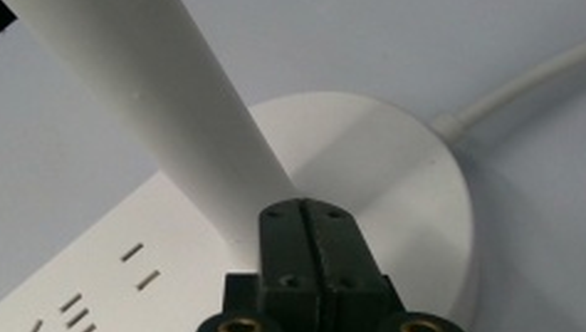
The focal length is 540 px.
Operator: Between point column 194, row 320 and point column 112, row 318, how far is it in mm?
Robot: Roughly 28 millimetres in a straight line.
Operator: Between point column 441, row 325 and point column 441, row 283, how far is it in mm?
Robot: Roughly 57 millimetres in a straight line.
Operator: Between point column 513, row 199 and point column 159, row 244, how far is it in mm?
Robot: Roughly 106 millimetres in a straight line.
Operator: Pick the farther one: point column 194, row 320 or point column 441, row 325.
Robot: Point column 194, row 320 sits farther back.
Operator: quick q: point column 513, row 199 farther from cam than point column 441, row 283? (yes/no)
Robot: yes
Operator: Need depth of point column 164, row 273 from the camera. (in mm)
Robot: 151 millimetres.
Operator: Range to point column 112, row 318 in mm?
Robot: Estimated at 149 millimetres.
